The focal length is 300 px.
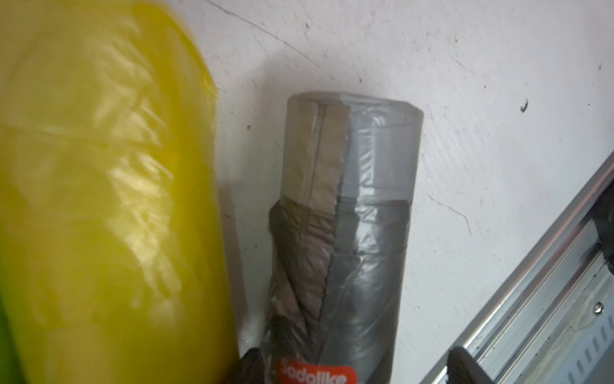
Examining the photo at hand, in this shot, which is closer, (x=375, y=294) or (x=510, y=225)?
(x=375, y=294)

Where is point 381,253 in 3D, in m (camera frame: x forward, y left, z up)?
(0.091, -0.024, -0.018)

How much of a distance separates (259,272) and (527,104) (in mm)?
159

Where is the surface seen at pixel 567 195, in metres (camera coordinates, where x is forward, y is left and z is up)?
(0.171, -0.167, -0.002)

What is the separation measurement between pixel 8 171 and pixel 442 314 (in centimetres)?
16.8

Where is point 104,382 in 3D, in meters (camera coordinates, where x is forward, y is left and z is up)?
(0.071, 0.042, -0.038)

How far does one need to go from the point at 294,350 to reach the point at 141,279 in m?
0.05

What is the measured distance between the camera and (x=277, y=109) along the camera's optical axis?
0.11 metres

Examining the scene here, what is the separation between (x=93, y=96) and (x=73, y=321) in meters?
0.04

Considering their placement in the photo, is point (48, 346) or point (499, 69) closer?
point (48, 346)

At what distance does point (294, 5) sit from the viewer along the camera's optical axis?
110 mm

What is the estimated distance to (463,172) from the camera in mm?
143

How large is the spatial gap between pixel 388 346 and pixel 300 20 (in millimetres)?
111

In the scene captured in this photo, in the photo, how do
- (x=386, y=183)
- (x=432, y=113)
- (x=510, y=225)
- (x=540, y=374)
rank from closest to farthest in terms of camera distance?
(x=386, y=183)
(x=432, y=113)
(x=510, y=225)
(x=540, y=374)

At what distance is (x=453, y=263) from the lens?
0.494 ft

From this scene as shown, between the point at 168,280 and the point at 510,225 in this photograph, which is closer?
the point at 168,280

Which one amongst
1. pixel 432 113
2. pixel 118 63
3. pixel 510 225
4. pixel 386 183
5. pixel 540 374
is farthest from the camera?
pixel 540 374

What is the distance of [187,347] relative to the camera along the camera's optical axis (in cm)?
7.9

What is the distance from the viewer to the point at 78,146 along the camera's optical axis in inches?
2.60

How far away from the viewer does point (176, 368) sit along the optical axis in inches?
3.05

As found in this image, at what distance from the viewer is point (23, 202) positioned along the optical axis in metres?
0.07

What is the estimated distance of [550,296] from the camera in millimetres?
179

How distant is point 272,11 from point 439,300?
14.5 centimetres
